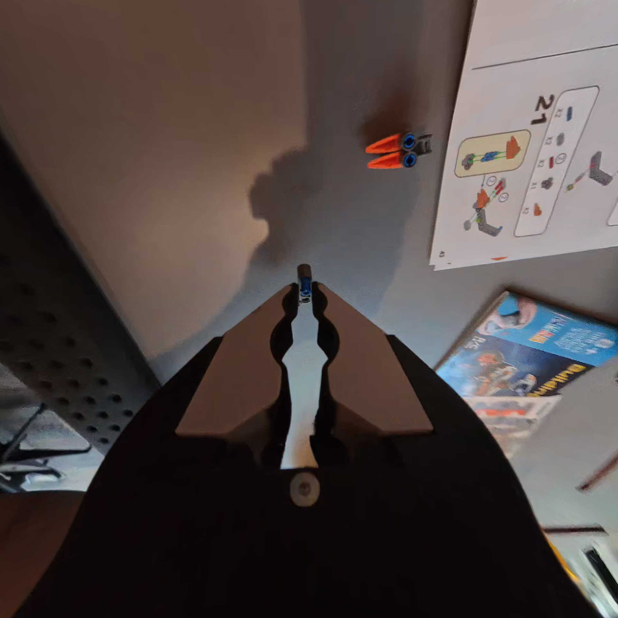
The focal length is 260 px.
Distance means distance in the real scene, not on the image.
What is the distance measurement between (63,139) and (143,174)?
0.130ft

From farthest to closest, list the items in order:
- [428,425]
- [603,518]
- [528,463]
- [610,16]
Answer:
[603,518] → [528,463] → [610,16] → [428,425]

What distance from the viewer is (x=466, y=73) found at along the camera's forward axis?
0.383ft

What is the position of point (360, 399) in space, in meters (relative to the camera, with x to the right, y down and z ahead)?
(0.014, 0.025, 0.072)

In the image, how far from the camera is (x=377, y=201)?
153 millimetres

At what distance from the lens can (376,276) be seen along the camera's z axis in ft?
0.591

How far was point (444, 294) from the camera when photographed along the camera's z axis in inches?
7.40

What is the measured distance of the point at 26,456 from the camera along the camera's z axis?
140.0cm

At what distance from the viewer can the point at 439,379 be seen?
78 millimetres

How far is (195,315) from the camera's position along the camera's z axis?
19.9 cm

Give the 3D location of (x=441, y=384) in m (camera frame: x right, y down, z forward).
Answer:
(0.039, 0.022, 0.077)

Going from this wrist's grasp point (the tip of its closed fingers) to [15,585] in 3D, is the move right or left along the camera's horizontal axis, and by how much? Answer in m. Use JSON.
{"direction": "left", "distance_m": 0.125}

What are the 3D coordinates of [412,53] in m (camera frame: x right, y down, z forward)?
(0.047, -0.116, 0.117)

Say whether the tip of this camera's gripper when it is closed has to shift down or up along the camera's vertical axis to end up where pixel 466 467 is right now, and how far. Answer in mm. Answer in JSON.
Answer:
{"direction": "down", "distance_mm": 48}

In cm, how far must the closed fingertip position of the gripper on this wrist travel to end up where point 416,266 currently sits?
7.9

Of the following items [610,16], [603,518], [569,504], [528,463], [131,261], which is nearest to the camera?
[610,16]

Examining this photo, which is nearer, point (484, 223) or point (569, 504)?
point (484, 223)

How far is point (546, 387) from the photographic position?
24.0cm

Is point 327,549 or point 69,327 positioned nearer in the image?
point 327,549

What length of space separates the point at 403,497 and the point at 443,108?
0.536ft

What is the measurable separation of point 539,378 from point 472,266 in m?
0.146

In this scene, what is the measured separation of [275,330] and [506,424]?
30.7 centimetres

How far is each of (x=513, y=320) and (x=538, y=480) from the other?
1.062ft

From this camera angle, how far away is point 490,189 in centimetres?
14.7

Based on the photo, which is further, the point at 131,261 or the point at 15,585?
the point at 131,261

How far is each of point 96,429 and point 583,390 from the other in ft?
1.535

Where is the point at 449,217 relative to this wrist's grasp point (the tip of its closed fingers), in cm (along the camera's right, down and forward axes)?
(8.6, -4.2, 0.3)
